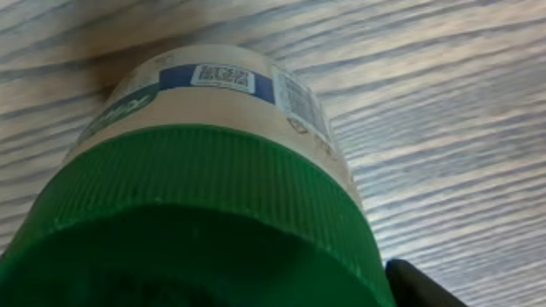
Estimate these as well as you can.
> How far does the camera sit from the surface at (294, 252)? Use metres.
0.070 metres
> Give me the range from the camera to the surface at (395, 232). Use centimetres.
20.6 centimetres
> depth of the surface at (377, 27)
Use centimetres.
17.9 centimetres
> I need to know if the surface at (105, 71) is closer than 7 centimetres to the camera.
no
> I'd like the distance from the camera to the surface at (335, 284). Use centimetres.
7.3 centimetres
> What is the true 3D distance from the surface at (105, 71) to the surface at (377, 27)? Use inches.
3.5 inches
